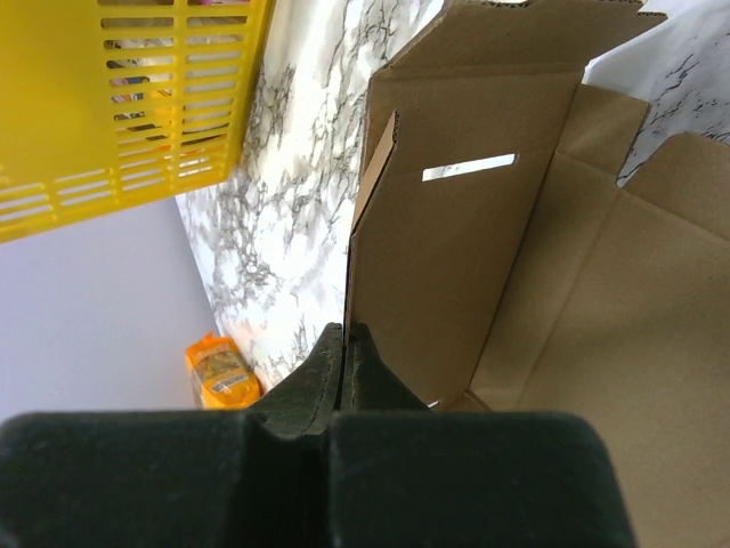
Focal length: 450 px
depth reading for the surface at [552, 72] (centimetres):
13.3
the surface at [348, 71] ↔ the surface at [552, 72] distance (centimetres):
14.9
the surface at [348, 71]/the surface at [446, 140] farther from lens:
surface at [348, 71]
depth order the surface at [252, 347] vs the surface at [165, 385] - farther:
surface at [165, 385]
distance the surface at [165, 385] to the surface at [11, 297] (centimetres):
26.6
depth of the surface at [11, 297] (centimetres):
68.1
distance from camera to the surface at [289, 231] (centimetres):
38.9
